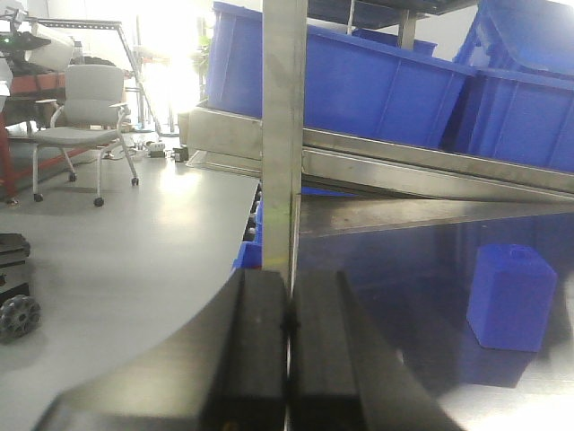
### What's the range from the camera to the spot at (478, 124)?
0.779 m

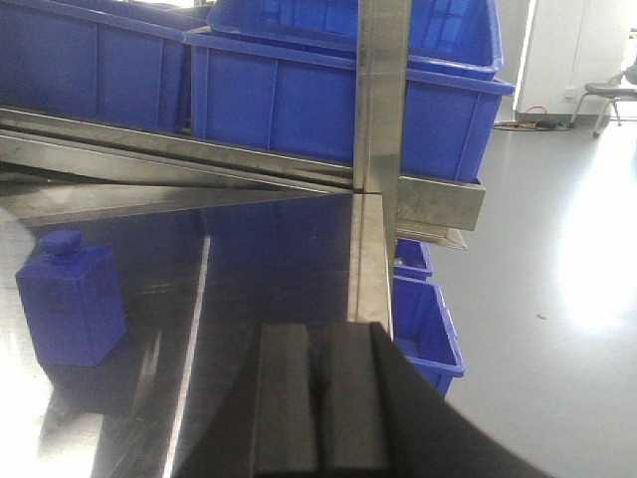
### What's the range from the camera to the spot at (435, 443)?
0.073 m

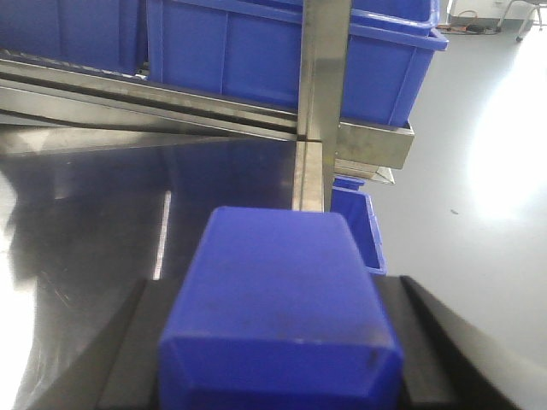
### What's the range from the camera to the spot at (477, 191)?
1.915 m

